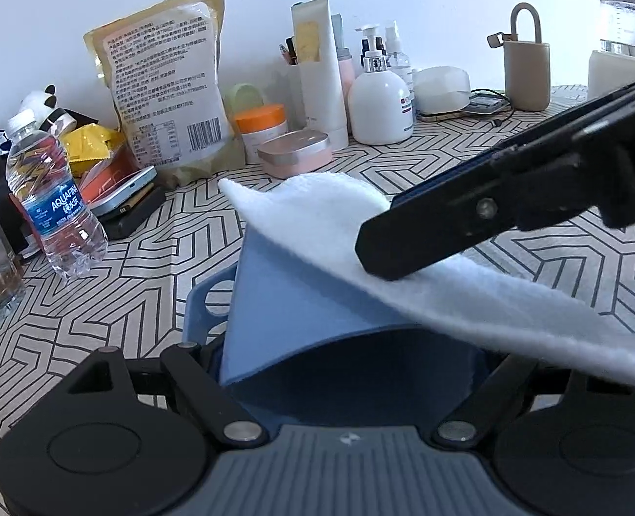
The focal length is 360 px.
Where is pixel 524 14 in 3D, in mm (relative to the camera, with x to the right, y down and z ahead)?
(341, -412, 439)

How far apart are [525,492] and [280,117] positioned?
1.370 ft

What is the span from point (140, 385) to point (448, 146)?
0.372m

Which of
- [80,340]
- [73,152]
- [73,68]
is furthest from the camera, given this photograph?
[73,68]

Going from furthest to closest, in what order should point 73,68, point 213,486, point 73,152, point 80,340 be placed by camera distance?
1. point 73,68
2. point 73,152
3. point 80,340
4. point 213,486

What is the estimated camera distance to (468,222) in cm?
8.4

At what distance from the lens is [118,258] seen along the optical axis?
0.937ft

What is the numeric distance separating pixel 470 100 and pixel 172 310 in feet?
1.524

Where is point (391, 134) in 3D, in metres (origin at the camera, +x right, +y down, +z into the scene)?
(0.082, -0.140, 0.389)

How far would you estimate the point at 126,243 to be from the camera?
0.306 meters

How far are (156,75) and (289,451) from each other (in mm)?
397

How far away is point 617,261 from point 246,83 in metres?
0.473

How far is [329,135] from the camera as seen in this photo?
0.395m

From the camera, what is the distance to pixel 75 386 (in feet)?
0.244

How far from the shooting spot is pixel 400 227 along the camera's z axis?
0.095 metres

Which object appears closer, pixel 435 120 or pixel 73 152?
pixel 73 152

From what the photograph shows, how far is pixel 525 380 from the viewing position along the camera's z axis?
0.235 ft

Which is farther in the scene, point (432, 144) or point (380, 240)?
point (432, 144)

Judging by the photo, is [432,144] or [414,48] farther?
[414,48]

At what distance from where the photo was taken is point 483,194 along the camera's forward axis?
0.078m

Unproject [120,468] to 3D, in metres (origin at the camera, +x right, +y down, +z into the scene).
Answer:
(-0.036, 0.037, 0.050)

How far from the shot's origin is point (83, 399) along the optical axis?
6.6 centimetres

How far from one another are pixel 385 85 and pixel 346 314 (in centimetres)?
35.3
